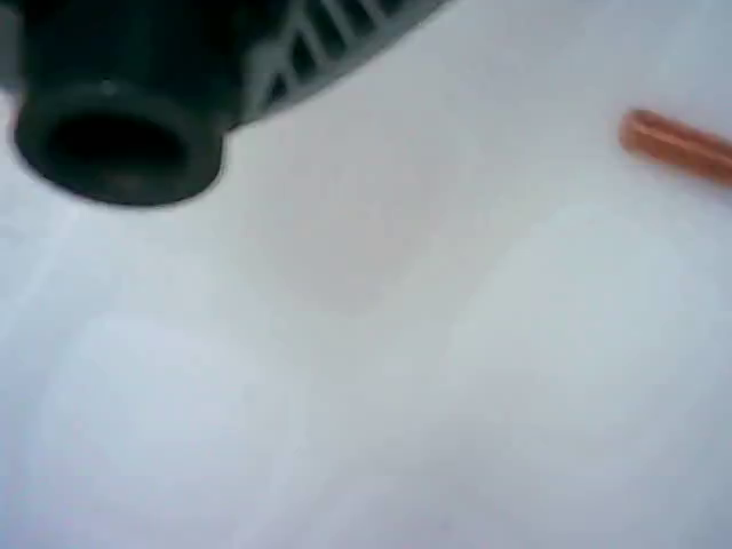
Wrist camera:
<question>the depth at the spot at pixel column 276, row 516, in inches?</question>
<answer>Relative to the camera, the spot at pixel column 276, row 516 sits at a depth of 8.5 in.</answer>
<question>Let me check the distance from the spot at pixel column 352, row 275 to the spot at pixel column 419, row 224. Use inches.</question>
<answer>In the real scene, the spot at pixel column 352, row 275 and the spot at pixel column 419, row 224 are separated by 1.8 in, point to point.</answer>
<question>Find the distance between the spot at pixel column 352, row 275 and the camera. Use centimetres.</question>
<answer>The spot at pixel column 352, row 275 has a depth from the camera of 26.0 cm.</answer>
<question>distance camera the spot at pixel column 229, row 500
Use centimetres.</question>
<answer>The spot at pixel column 229, row 500 has a depth from the camera of 21.7 cm.</answer>
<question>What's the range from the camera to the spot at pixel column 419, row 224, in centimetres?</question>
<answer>In this image, the depth of the spot at pixel column 419, row 224 is roughly 27.2 cm.</answer>
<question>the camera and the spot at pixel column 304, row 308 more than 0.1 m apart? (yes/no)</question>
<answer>yes</answer>
